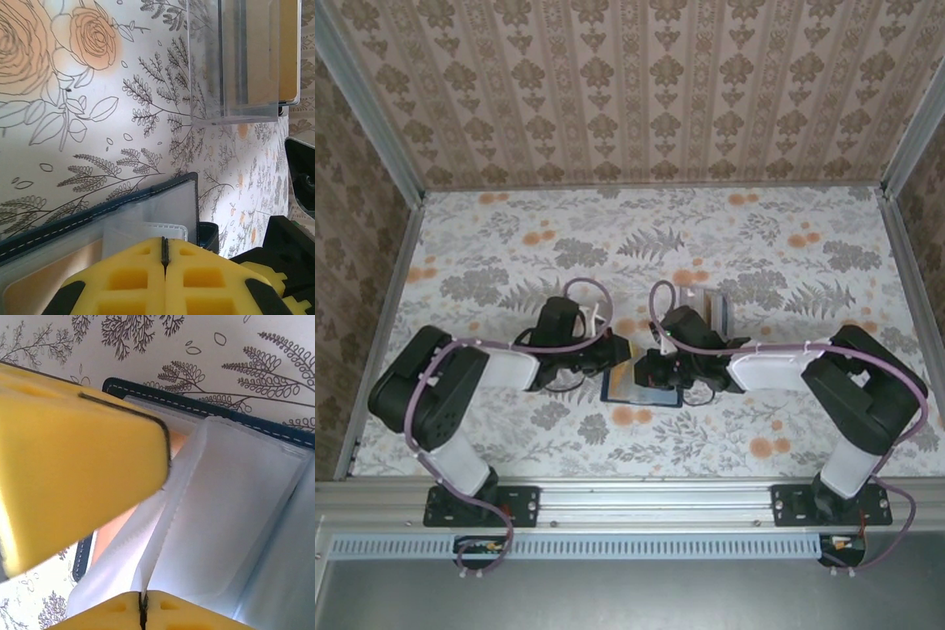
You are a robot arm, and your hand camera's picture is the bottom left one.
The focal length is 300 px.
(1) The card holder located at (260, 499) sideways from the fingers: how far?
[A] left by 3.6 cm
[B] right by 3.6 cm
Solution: B
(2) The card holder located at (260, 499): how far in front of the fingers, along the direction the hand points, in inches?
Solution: 0.5 in
